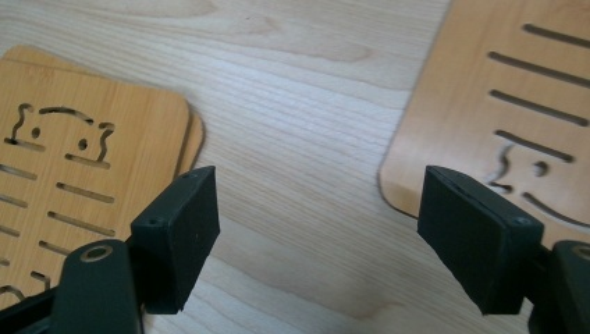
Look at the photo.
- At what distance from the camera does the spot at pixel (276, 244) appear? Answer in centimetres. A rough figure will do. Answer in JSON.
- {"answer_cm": 13}
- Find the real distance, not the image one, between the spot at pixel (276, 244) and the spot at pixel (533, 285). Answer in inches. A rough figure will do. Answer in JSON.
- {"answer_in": 4}
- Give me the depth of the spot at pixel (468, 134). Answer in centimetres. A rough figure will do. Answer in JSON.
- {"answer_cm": 12}
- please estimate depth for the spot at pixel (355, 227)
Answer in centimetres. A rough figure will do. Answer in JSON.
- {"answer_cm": 13}
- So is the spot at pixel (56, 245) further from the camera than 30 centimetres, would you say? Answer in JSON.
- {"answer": false}
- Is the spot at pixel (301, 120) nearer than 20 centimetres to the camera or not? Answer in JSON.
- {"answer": true}
